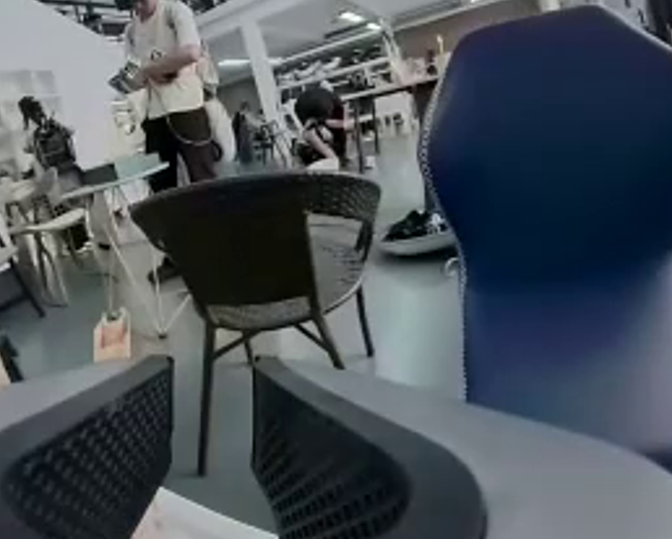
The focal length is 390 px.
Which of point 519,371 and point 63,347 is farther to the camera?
point 63,347

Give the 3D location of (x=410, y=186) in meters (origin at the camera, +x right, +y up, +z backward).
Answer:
(0.570, 0.607, -3.014)

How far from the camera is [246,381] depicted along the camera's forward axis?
1.239m

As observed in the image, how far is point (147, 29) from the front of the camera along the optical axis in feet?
4.902

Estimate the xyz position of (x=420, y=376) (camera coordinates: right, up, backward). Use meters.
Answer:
(0.238, -0.296, -1.157)

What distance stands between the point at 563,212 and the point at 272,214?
0.455m

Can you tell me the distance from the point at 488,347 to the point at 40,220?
9.012ft

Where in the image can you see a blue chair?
[600, 222]

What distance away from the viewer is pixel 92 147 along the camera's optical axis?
368.7 cm

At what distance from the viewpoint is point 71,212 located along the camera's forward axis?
7.039ft

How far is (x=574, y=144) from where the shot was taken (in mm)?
581

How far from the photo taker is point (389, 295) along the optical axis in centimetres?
160.7

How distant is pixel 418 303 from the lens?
1.515 metres

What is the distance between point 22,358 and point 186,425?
38.44 inches

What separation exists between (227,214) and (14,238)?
8.114 ft

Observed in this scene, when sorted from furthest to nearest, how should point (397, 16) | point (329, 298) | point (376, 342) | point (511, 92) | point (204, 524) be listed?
point (397, 16) > point (376, 342) > point (329, 298) > point (511, 92) > point (204, 524)

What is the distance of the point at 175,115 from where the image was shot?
1.695 m

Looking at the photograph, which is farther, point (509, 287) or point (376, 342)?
point (376, 342)
